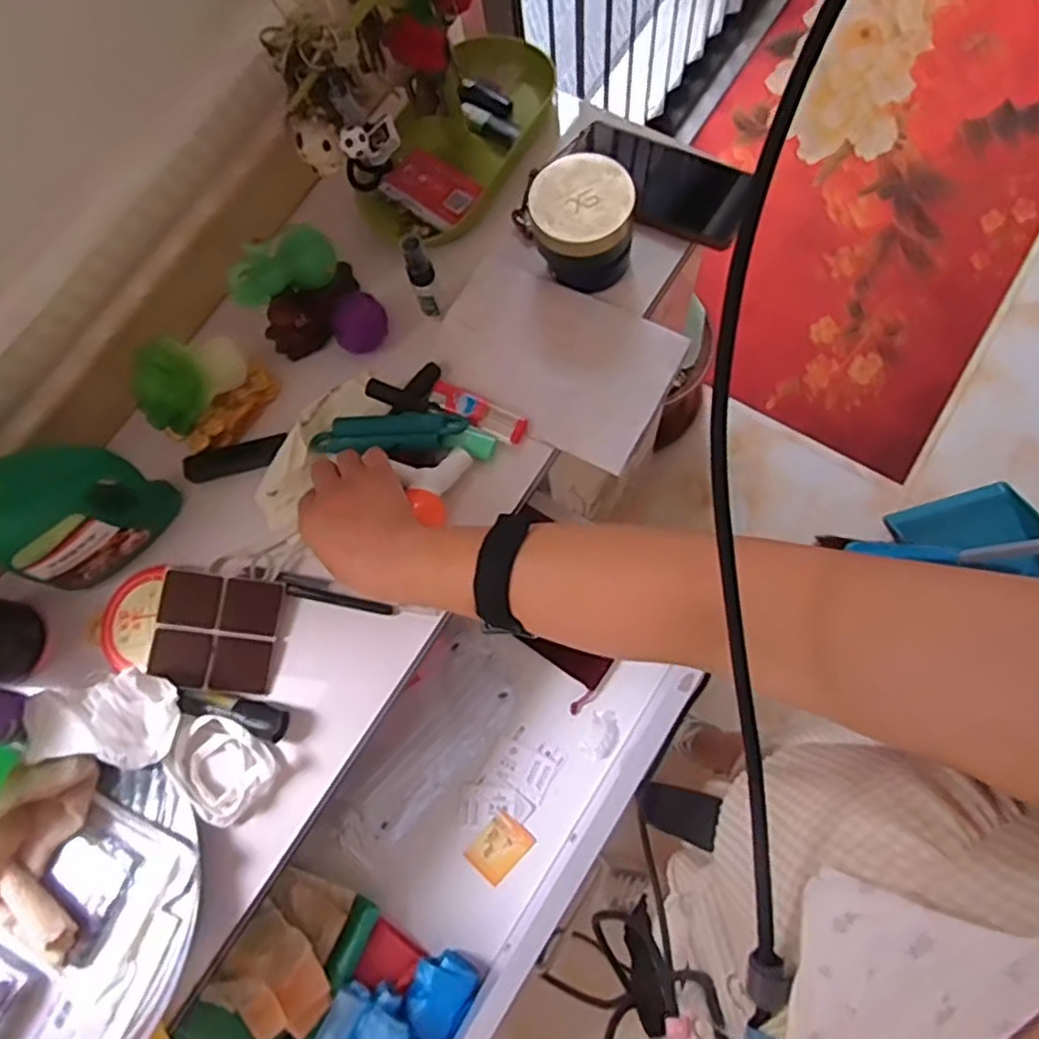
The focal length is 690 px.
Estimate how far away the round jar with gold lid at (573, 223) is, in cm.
55.5
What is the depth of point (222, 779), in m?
0.48
